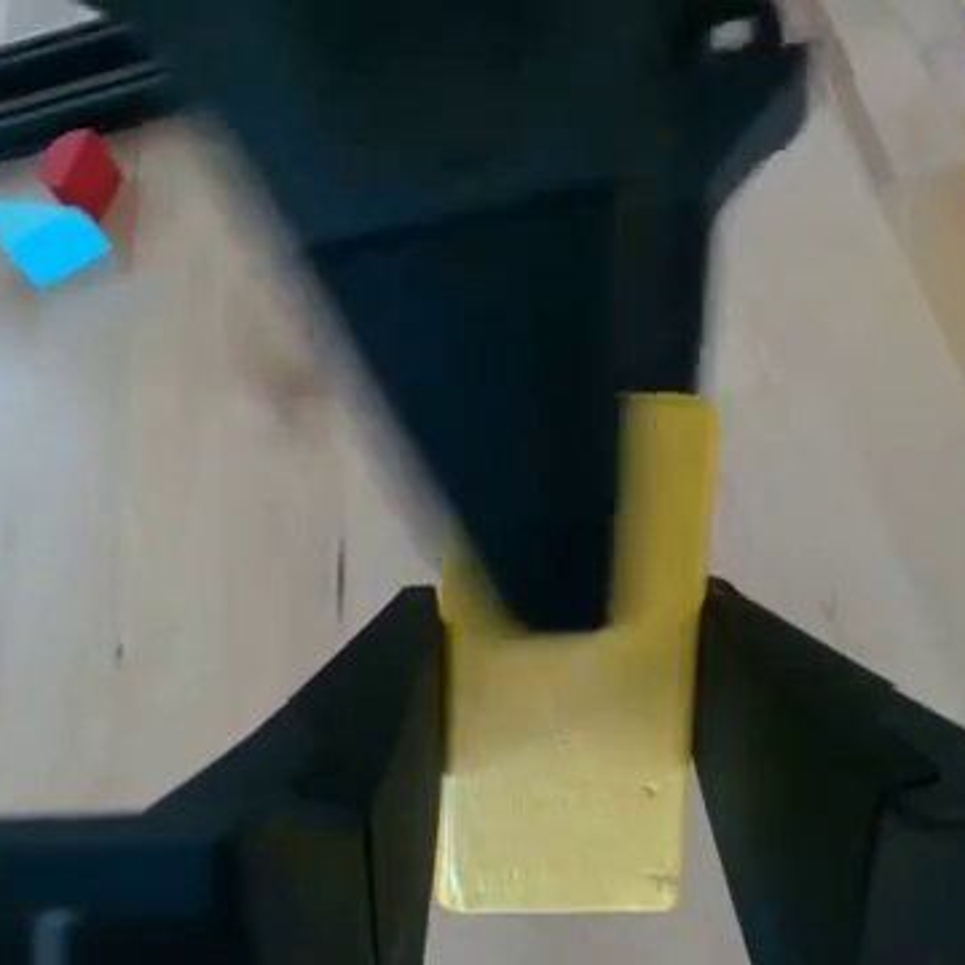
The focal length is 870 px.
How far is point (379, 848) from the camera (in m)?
0.066
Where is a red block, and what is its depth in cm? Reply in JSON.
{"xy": [76, 164], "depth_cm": 41.3}
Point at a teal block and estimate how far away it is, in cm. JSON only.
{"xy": [52, 239], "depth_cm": 40.5}
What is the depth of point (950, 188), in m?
0.348
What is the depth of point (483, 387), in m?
0.074
